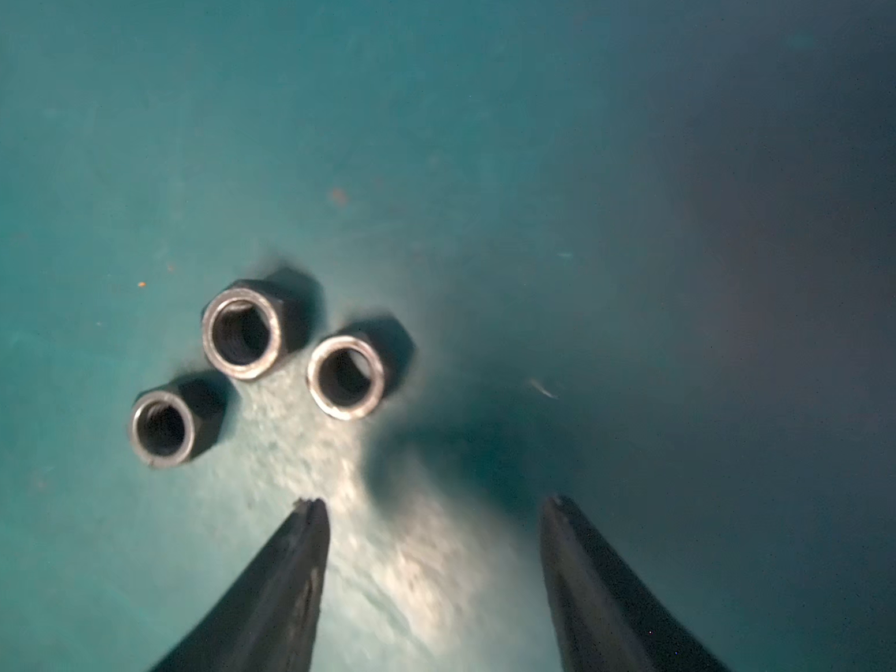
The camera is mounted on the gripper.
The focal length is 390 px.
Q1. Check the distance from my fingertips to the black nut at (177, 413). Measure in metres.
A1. 0.083 metres

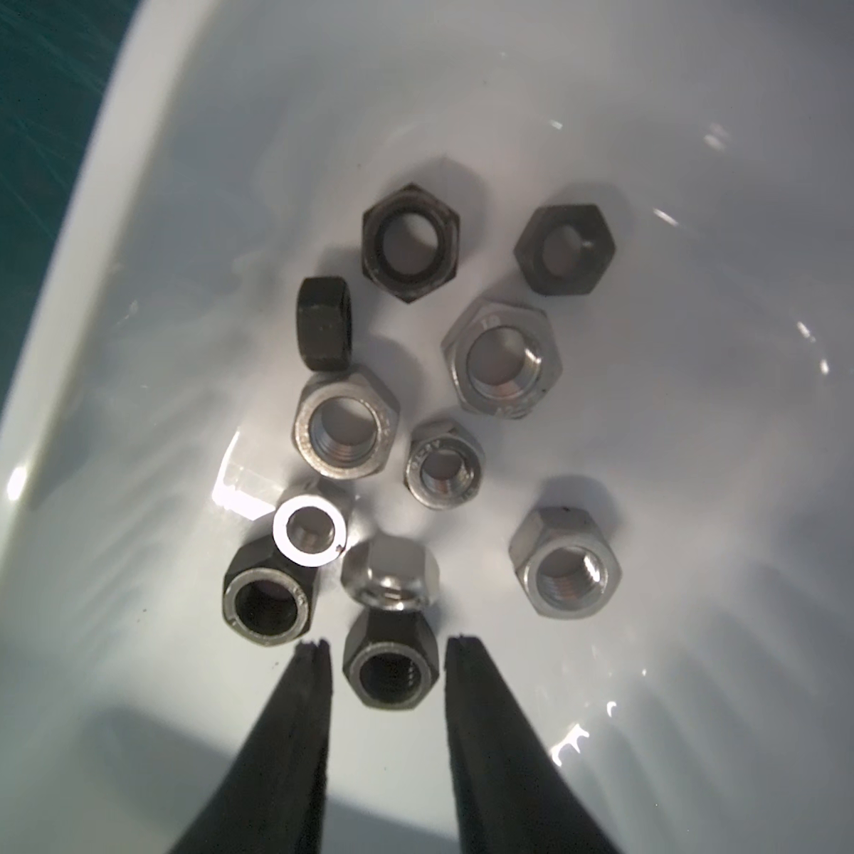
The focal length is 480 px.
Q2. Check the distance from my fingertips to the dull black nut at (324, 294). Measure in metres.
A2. 0.078 metres

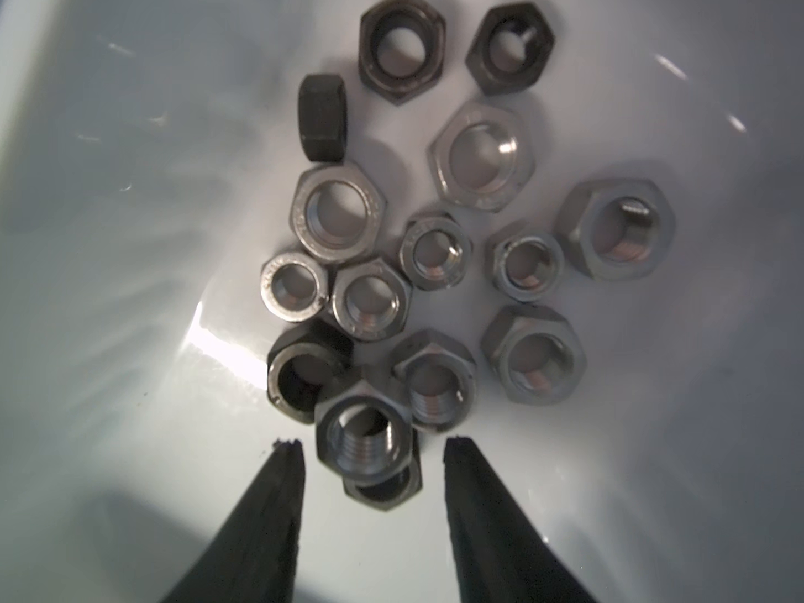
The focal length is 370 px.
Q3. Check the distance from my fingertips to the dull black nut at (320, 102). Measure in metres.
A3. 0.088 metres

